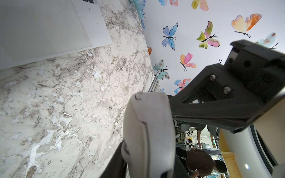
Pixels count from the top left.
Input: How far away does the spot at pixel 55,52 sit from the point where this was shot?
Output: 16.8 centimetres
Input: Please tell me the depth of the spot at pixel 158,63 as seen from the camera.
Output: 74.5 centimetres
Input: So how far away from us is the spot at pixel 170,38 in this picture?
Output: 64.3 centimetres
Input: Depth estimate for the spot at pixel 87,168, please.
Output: 20.7 centimetres
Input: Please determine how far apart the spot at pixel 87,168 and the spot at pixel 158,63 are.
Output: 67.7 centimetres
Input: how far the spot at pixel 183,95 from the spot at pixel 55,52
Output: 21.1 centimetres
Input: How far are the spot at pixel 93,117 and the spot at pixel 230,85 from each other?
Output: 25.1 centimetres
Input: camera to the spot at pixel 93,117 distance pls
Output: 23.1 centimetres
